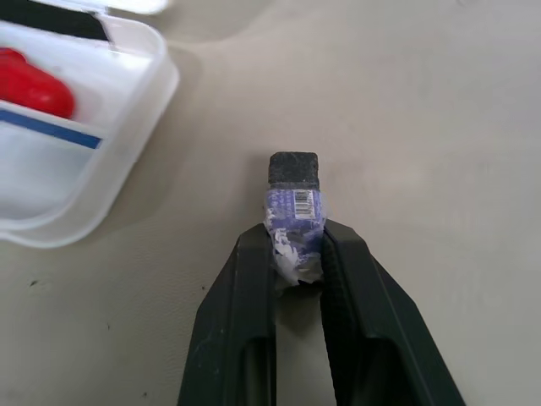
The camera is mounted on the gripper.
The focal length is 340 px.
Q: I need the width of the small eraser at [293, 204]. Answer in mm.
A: 16
